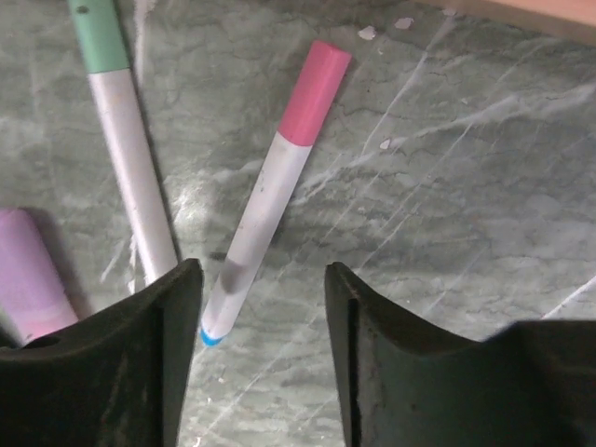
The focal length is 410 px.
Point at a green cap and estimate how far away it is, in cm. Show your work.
Location: (100, 35)
Endpoints: (78, 39), (120, 29)
Apparent size = √((120 - 78)² + (39 - 29)²) = 43 px
Physical size ≈ 1.3 cm
Depth = focal length × physical size / apparent size = 410 × 1.3 / 43 = 12.4 cm
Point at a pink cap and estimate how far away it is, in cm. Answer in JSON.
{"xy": [316, 91], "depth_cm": 12.1}
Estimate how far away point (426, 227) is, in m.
0.148
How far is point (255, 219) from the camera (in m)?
0.145
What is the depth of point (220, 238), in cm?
15.6
